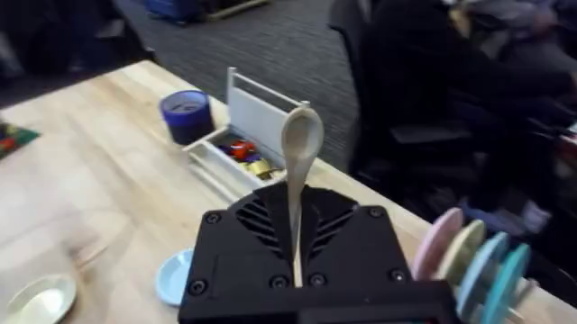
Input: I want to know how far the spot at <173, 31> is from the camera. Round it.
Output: 363 cm
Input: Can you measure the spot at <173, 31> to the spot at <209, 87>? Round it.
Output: 143 cm
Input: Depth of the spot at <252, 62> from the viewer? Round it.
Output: 299 cm
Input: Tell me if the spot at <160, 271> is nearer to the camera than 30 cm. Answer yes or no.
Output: no
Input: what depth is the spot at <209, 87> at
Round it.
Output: 265 cm
